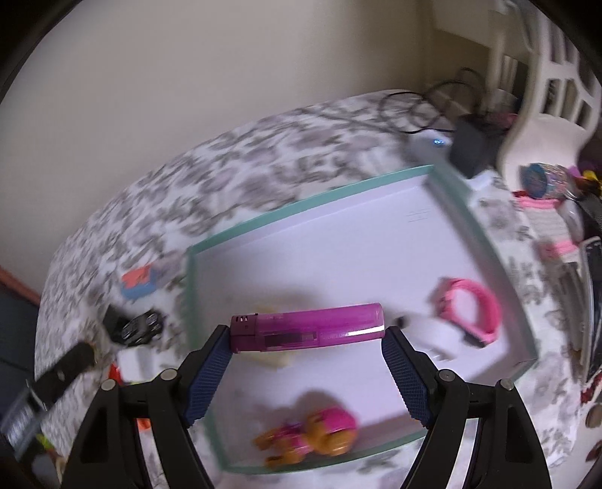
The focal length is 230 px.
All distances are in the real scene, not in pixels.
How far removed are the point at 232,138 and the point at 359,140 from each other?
9.44 inches

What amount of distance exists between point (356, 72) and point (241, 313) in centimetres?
50.1

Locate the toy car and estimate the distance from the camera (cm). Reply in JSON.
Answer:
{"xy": [143, 327], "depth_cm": 22.0}

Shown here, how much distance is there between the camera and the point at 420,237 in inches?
8.39

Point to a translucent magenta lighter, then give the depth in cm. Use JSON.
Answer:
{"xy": [307, 327], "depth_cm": 11.2}

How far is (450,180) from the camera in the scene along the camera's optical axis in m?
0.221

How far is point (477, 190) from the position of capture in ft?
0.643

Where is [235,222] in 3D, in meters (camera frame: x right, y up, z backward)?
(-0.083, 0.051, -0.266)

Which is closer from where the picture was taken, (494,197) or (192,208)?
(494,197)

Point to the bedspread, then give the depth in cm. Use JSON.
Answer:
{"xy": [263, 150], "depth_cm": 33.2}

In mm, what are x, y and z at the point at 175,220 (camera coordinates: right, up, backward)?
(-197, 68, -310)

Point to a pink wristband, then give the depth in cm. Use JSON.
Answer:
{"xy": [470, 308], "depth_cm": 17.1}

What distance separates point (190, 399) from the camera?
0.061m

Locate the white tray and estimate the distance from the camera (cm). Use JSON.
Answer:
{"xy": [309, 201], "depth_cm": 23.0}

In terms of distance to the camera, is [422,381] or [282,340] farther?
[282,340]

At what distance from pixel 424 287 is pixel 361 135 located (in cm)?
24.0

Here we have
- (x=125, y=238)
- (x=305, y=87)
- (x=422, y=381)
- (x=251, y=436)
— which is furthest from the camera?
(x=305, y=87)

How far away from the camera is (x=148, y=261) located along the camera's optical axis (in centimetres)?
29.0

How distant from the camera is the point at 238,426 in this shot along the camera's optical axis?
6.77 inches

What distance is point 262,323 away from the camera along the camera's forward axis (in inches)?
4.48

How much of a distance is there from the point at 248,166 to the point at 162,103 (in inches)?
10.85

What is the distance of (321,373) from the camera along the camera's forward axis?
0.594ft
